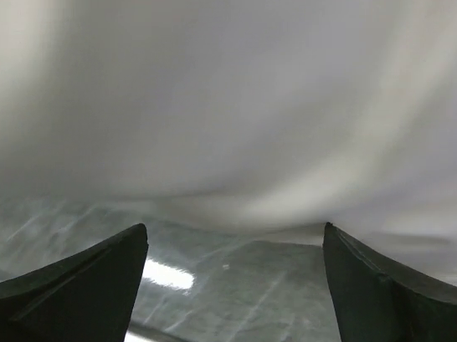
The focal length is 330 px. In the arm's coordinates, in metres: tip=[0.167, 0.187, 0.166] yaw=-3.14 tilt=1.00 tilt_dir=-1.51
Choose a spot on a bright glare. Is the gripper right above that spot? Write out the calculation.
Bright glare: pixel (167, 275)
Going straight down, the gripper lands at: (256, 234)
Offset right in the image ≈ -0.083 m
Offset up in the image ≈ -0.039 m
Image right, in the arm's axes = (cos(yaw), sin(yaw)) = (cos(-3.14), sin(-3.14)) = (-1.000, -0.002)
Image up, in the arm's axes = (-sin(yaw), cos(yaw)) = (0.002, -1.000)
Move = offset right × image right + offset up × image up = -0.083 × (-1.000, -0.002) + (-0.039) × (0.002, -1.000) = (0.083, 0.039) m
New position = tip + move = (0.167, 0.187) + (0.083, 0.039) = (0.250, 0.226) m
Length of the move = √(0.083² + 0.039²) = 0.092 m
Lined up (within 0.02 m)? 0.092 ≥ 0.02, so no
